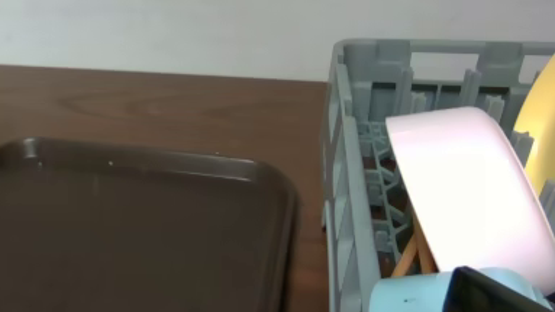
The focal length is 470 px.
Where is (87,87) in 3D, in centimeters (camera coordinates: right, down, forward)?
(-24.4, -8.8, 57.3)

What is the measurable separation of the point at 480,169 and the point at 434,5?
364 mm

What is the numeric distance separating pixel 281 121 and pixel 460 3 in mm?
234

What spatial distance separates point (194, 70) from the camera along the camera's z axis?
24.09 inches

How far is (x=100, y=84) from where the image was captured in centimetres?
58.3

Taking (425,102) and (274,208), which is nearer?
(274,208)

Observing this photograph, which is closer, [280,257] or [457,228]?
[457,228]

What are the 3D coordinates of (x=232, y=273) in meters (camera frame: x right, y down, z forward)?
(-0.032, 0.080, 0.324)

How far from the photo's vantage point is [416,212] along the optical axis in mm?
227

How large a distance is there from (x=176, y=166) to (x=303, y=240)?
140 millimetres

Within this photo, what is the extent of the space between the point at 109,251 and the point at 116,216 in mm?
40

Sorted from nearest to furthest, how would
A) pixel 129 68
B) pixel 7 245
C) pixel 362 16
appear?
pixel 7 245 < pixel 362 16 < pixel 129 68

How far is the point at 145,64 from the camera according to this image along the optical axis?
61.4 cm

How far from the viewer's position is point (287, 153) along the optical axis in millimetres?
466

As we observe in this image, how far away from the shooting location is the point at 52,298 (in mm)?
293

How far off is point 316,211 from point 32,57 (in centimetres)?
48.4

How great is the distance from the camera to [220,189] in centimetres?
40.5

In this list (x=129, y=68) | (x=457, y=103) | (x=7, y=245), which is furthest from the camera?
(x=129, y=68)

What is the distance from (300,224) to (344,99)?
0.336 feet

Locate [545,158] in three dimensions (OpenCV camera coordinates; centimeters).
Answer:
(17.4, 0.1, 34.0)

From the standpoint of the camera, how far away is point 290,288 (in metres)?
0.32

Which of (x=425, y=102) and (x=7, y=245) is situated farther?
(x=425, y=102)

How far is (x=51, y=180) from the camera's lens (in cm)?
40.1
